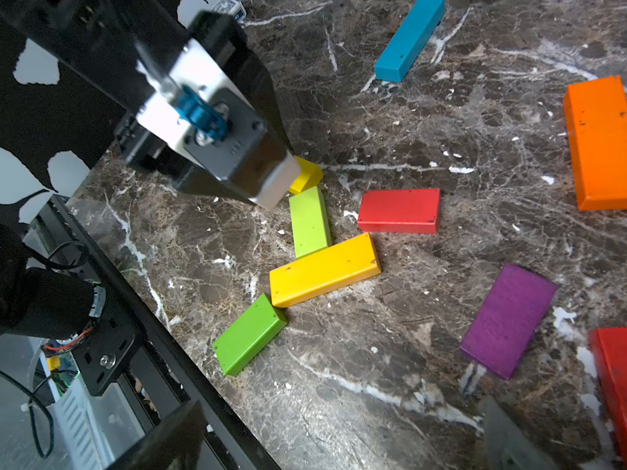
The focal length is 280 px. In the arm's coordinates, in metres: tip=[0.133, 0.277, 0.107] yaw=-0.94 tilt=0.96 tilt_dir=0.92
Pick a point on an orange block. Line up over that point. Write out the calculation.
Orange block: at (605, 151)
Spot straight below the gripper: (399, 406)
Offset right in the image ≈ 0.143 m
Offset up in the image ≈ 0.136 m
Image right, in the arm's axes = (cos(yaw), sin(yaw)) = (cos(-0.94), sin(-0.94)) = (0.590, -0.808)
Image up, in the arm's axes = (-sin(yaw), cos(yaw)) = (0.808, 0.590)
Move = offset right × image right + offset up × image up = 0.143 × (0.590, -0.808) + 0.136 × (0.808, 0.590) = (0.194, -0.035) m
Target = tip + move = (0.133, 0.277) + (0.194, -0.035) = (0.327, 0.242) m
Length of the move = √(0.194² + (-0.035)²) = 0.197 m
Lined up before the move (within 0.02 m)? 0.197 ≥ 0.02, so no
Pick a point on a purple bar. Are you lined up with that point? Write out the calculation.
Purple bar: at (516, 303)
Spot straight below the gripper: (399, 406)
Offset right in the image ≈ 0.075 m
Offset up in the image ≈ 0.052 m
Image right, in the arm's axes = (cos(yaw), sin(yaw)) = (cos(-0.94), sin(-0.94)) = (0.590, -0.808)
Image up, in the arm's axes = (-sin(yaw), cos(yaw)) = (0.808, 0.590)
Move = offset right × image right + offset up × image up = 0.075 × (0.590, -0.808) + 0.052 × (0.808, 0.590) = (0.086, -0.030) m
Target = tip + move = (0.133, 0.277) + (0.086, -0.030) = (0.219, 0.247) m
Length of the move = √(0.086² + (-0.030)²) = 0.091 m
Lined up (within 0.02 m)? 0.091 ≥ 0.02, so no
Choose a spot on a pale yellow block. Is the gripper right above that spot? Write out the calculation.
Pale yellow block: at (345, 263)
Spot straight below the gripper: (399, 406)
Offset right in the image ≈ -0.031 m
Offset up in the image ≈ 0.091 m
Image right, in the arm's axes = (cos(yaw), sin(yaw)) = (cos(-0.94), sin(-0.94)) = (0.590, -0.808)
Image up, in the arm's axes = (-sin(yaw), cos(yaw)) = (0.808, 0.590)
Move = offset right × image right + offset up × image up = -0.031 × (0.590, -0.808) + 0.091 × (0.808, 0.590) = (0.055, 0.079) m
Target = tip + move = (0.133, 0.277) + (0.055, 0.079) = (0.188, 0.356) m
Length of the move = √(0.055² + 0.079²) = 0.096 m
Lined up (within 0.02 m)? 0.096 ≥ 0.02, so no
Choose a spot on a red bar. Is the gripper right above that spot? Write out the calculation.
Red bar: at (394, 211)
Spot straight below the gripper: (399, 406)
Offset right in the image ≈ 0.009 m
Offset up in the image ≈ 0.125 m
Image right, in the arm's axes = (cos(yaw), sin(yaw)) = (cos(-0.94), sin(-0.94)) = (0.590, -0.808)
Image up, in the arm's axes = (-sin(yaw), cos(yaw)) = (0.808, 0.590)
Move = offset right × image right + offset up × image up = 0.009 × (0.590, -0.808) + 0.125 × (0.808, 0.590) = (0.106, 0.066) m
Target = tip + move = (0.133, 0.277) + (0.106, 0.066) = (0.239, 0.343) m
Length of the move = √(0.106² + 0.066²) = 0.125 m
Lined up (within 0.02 m)? 0.125 ≥ 0.02, so no
